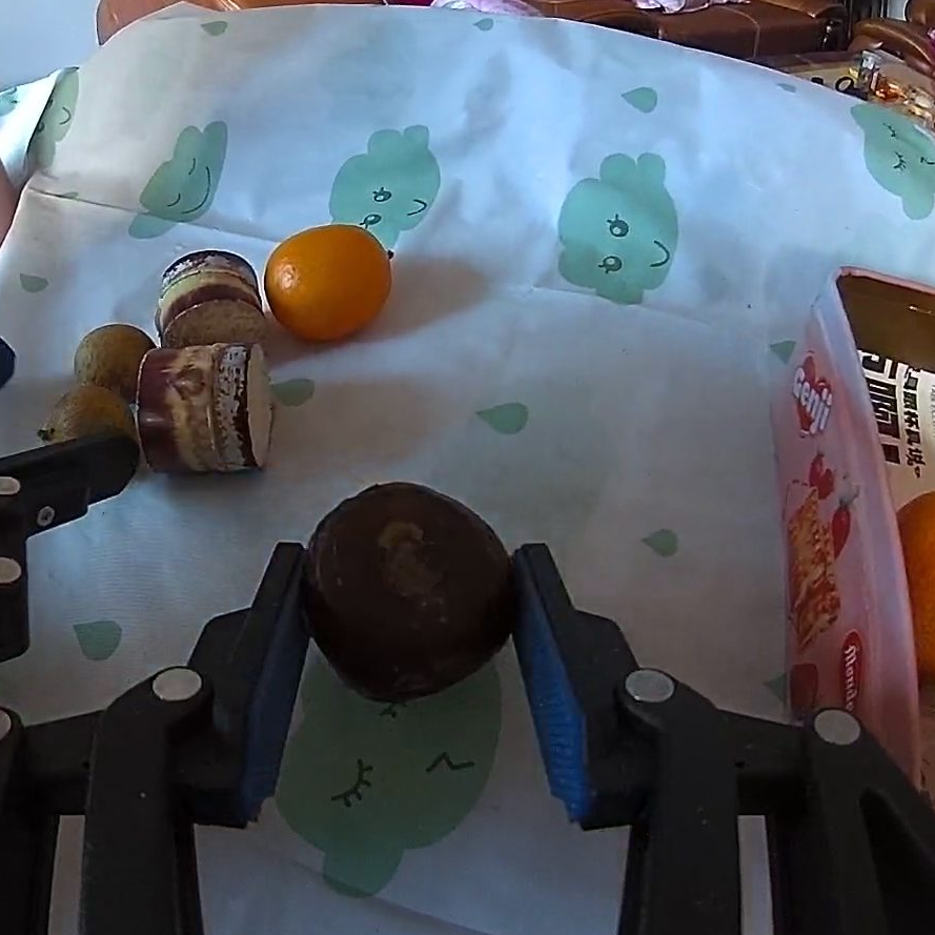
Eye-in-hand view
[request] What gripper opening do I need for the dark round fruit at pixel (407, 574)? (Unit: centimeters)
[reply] Close to 3.6 centimetres.
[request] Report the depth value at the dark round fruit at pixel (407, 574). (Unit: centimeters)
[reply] Depth: 10.6 centimetres.
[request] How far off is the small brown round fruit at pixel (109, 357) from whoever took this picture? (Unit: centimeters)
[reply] The small brown round fruit at pixel (109, 357) sits about 17.6 centimetres away.
